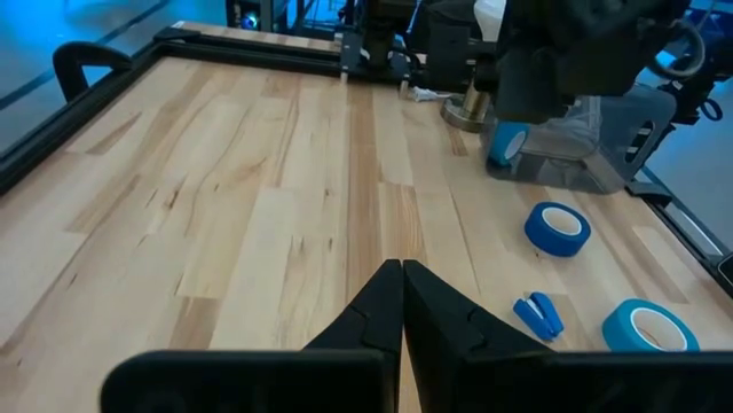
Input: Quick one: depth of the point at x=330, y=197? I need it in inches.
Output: 16.1
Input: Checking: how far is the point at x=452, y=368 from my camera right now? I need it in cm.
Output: 6.2
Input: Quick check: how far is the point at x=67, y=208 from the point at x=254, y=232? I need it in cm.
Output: 17.5
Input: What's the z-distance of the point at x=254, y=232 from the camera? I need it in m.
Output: 0.355
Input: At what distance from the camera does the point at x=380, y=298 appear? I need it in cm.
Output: 7.8
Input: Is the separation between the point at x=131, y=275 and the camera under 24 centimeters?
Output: Nope.
